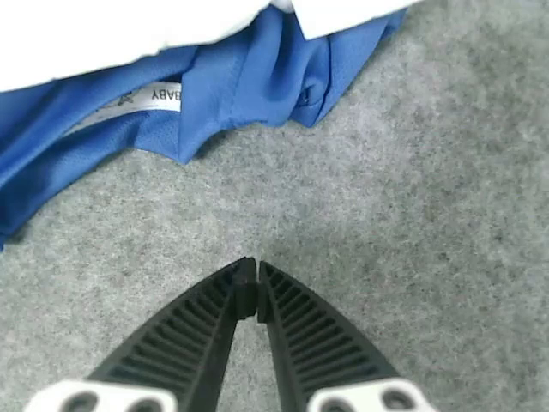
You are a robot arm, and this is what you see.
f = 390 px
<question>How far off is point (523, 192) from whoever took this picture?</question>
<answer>It's about 135 mm away.</answer>
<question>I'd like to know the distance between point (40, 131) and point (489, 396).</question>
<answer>Best guess: 170 mm.</answer>
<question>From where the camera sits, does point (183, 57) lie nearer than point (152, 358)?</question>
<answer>nope</answer>
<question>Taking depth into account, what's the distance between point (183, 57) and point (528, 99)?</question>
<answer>Approximately 120 mm.</answer>
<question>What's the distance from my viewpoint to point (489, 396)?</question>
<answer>Depth: 129 mm.</answer>
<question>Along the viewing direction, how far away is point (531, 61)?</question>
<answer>I'd say 138 mm.</answer>
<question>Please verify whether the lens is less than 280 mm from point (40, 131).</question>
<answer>yep</answer>
